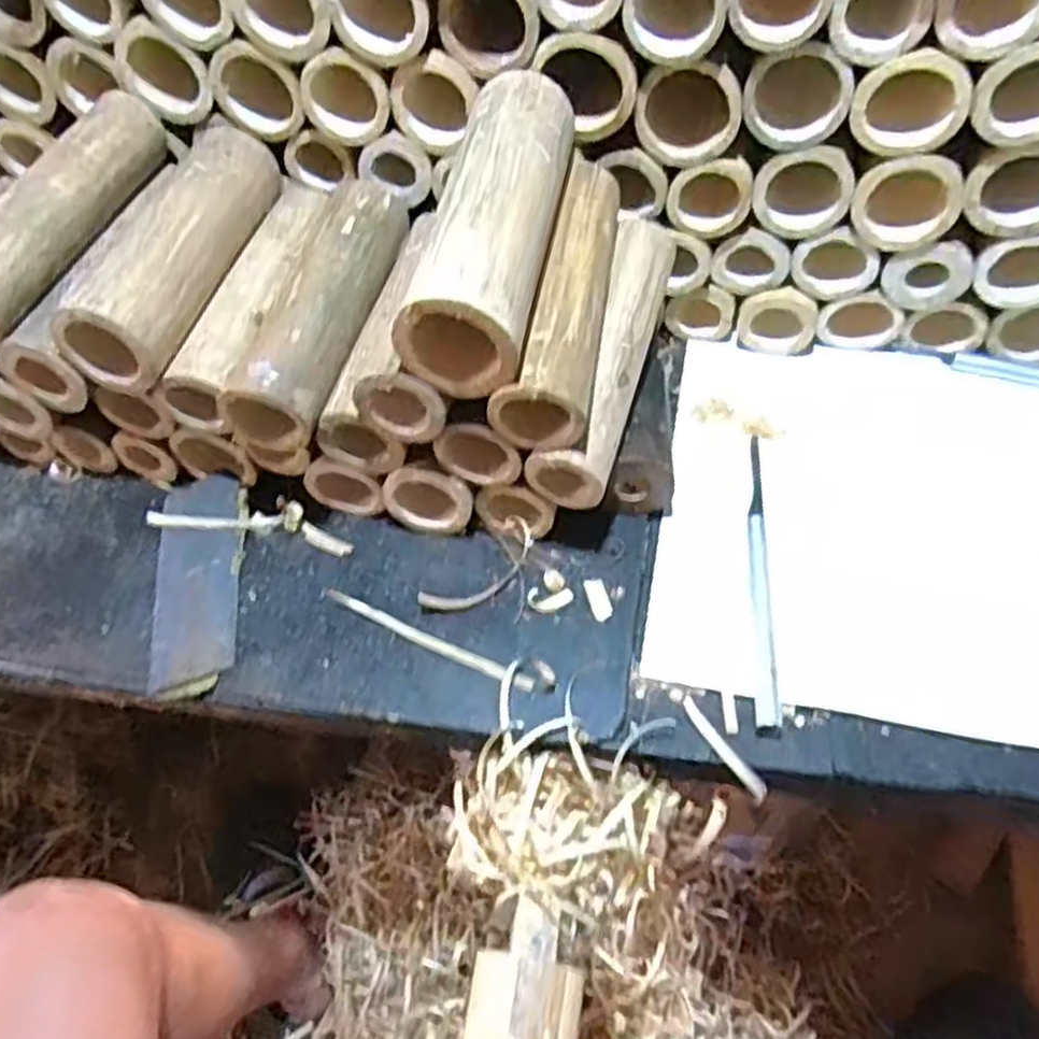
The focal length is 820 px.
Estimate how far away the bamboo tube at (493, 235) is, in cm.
41.0
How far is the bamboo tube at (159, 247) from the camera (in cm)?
47.4
